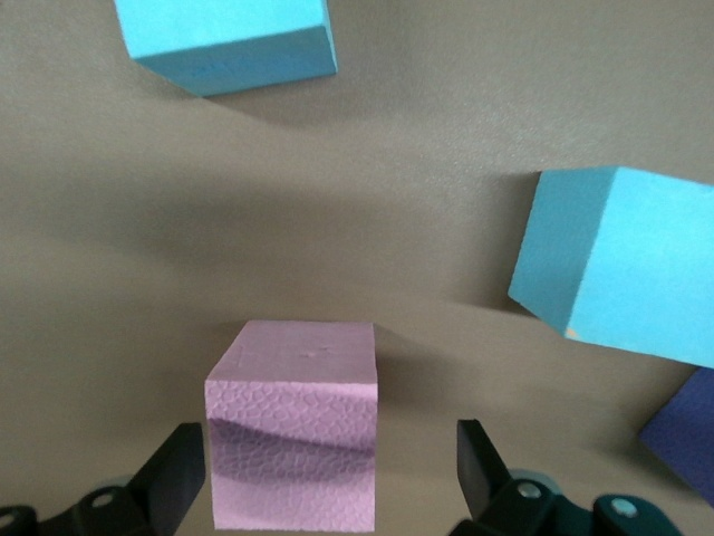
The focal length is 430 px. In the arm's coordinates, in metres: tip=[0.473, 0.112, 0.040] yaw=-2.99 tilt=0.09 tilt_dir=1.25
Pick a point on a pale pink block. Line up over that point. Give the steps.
Pale pink block: at (292, 426)
Going straight down, the gripper lands at: (331, 427)
Error right in the image ≈ -0.010 m
Error up in the image ≈ 0.014 m
Image right, in the arm's axes = (cos(yaw), sin(yaw)) = (cos(-2.99), sin(-2.99)) = (-0.989, -0.151)
Image up, in the arm's axes = (-sin(yaw), cos(yaw)) = (0.151, -0.989)
Move = error right × image right + error up × image up = -0.010 × (-0.989, -0.151) + 0.014 × (0.151, -0.989) = (0.012, -0.012) m
New position = tip + move = (0.473, 0.112) + (0.012, -0.012) = (0.485, 0.100) m
Length of the move = √(0.012² + (-0.012)²) = 0.017 m
Already lined up (within 0.02 m)? 0.017 < 0.02, so yes
